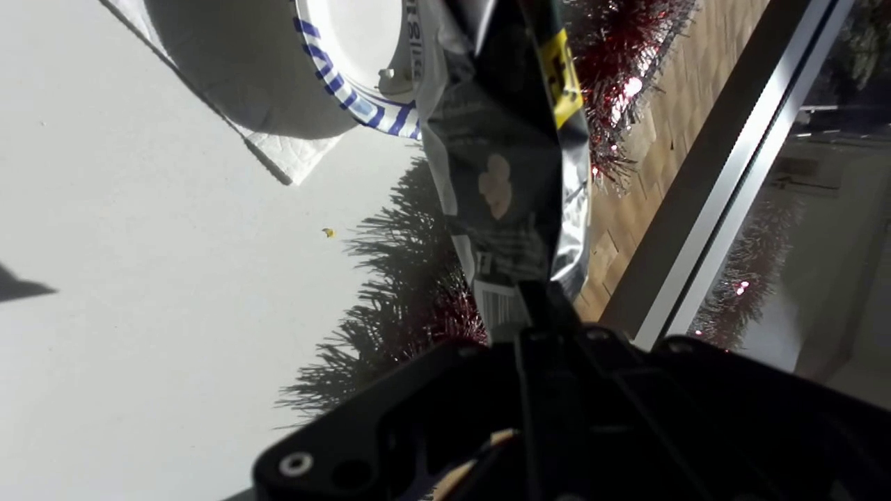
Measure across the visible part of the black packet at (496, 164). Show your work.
Actual size ≈ 4.8 cm
Edge pixels: (432, 174), (587, 150)
Apparent size = √((587 - 432)² + (174 - 150)²) = 157 px
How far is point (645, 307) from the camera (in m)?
0.554
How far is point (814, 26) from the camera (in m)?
0.622
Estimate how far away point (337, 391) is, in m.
0.368
